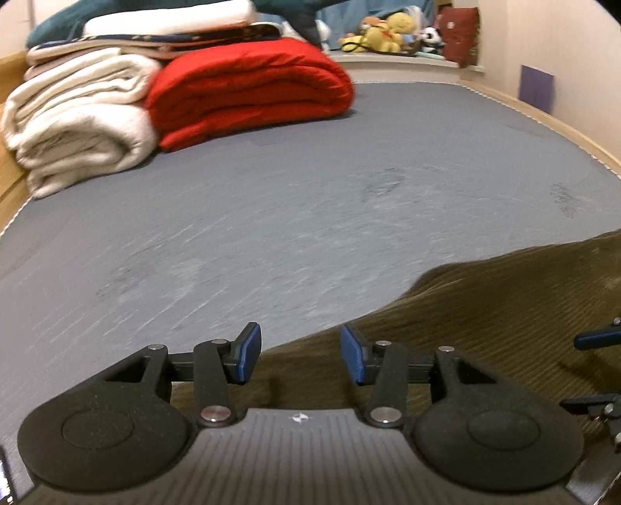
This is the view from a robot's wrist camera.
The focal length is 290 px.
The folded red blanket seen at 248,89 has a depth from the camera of 67.8 cm.
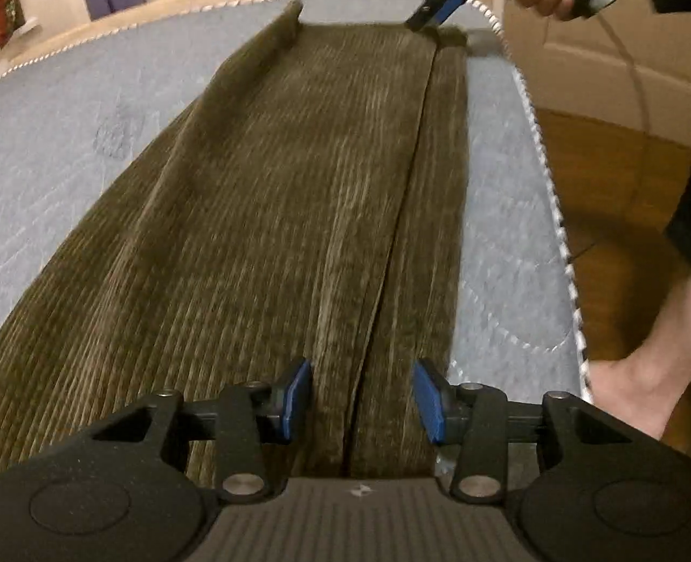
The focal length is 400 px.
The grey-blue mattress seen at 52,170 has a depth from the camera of 33.5 cm.
